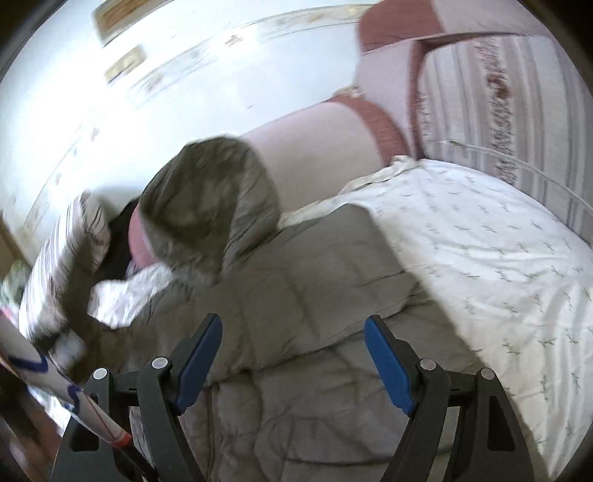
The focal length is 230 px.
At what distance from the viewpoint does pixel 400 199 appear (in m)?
0.40

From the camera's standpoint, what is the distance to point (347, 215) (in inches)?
12.41

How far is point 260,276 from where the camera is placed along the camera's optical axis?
0.31 m

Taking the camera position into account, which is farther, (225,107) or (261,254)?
(225,107)

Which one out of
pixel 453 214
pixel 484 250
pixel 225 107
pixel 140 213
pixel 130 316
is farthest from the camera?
pixel 225 107

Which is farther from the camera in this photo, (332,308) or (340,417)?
(332,308)

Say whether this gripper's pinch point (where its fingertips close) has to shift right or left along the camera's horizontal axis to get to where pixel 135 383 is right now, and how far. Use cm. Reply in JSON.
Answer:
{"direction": "left", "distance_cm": 5.8}

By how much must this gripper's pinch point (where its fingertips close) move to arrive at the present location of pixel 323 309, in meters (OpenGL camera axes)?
(0.031, -0.019, -0.102)

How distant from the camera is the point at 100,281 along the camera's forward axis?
0.55m

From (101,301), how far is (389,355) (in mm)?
798

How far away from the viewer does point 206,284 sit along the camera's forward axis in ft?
1.28

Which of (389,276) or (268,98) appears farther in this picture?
(268,98)

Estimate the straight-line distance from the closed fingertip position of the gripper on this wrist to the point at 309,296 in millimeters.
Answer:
119

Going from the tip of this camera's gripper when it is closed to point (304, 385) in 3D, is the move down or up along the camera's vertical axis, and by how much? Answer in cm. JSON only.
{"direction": "down", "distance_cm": 8.6}

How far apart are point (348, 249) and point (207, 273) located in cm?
27.0

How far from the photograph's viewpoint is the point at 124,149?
0.60 meters

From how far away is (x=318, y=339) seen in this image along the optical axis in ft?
0.72

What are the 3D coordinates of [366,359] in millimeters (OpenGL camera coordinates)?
(68, -96, -187)

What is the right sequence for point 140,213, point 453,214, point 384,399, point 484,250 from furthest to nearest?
point 140,213 → point 453,214 → point 484,250 → point 384,399

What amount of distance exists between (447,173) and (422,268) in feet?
0.99

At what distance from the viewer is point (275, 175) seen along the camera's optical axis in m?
0.49

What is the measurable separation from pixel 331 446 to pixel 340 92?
0.87 metres

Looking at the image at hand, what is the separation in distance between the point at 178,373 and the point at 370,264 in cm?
22.7

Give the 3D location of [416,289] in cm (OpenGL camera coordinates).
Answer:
(13.7, -3.8, -22.5)

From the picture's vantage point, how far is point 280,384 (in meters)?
0.20

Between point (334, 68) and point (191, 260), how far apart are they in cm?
77.4

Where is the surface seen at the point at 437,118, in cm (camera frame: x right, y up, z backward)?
(34.6, 32.6, -38.8)
